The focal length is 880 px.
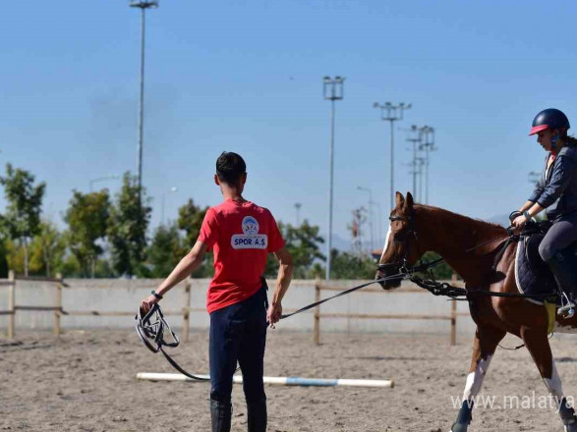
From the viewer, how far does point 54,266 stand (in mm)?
49672

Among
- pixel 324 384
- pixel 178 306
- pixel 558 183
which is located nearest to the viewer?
pixel 558 183

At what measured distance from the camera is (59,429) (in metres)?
7.56

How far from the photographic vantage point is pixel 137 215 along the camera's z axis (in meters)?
36.2

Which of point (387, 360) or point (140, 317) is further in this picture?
point (387, 360)

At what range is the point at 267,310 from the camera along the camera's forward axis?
17.7 ft

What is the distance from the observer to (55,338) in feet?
64.6

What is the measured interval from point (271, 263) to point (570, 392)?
2308 centimetres

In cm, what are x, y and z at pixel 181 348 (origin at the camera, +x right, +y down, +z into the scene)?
(-208, 257, 1715)

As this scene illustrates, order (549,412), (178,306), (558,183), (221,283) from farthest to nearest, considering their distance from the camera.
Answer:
(178,306) → (549,412) → (558,183) → (221,283)

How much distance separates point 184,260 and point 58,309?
15519 mm

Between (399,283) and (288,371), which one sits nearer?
(399,283)

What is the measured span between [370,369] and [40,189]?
24.1m

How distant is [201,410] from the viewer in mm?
8681

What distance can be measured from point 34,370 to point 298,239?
134 feet

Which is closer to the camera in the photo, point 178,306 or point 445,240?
point 445,240

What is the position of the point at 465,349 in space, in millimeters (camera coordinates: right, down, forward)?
(3472, 2615, 17358)

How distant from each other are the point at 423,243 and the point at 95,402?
446 cm

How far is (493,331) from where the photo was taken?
22.4 feet

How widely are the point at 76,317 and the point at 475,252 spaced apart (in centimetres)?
1881

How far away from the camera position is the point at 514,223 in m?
6.58

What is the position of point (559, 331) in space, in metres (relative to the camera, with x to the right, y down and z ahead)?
(2.16, 0.92, 7.06)

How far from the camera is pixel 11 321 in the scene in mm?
19309
